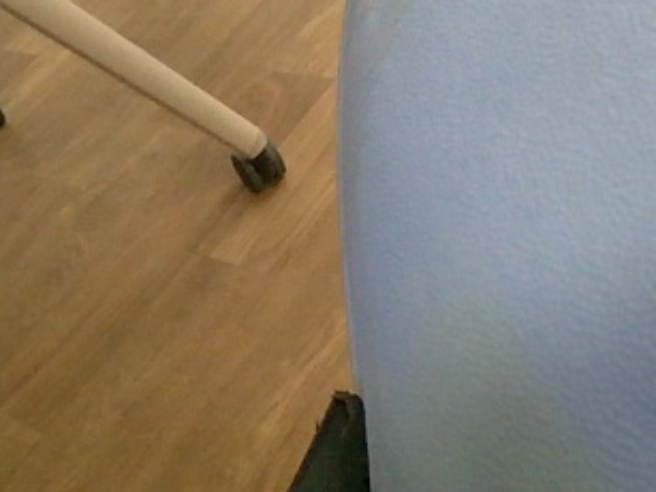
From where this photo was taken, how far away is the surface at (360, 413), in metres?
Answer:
0.079
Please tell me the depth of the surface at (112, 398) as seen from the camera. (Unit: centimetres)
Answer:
75.6
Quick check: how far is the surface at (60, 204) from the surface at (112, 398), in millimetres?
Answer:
325
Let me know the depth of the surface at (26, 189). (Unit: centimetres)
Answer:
103.6
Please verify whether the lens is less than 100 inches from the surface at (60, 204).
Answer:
Yes.
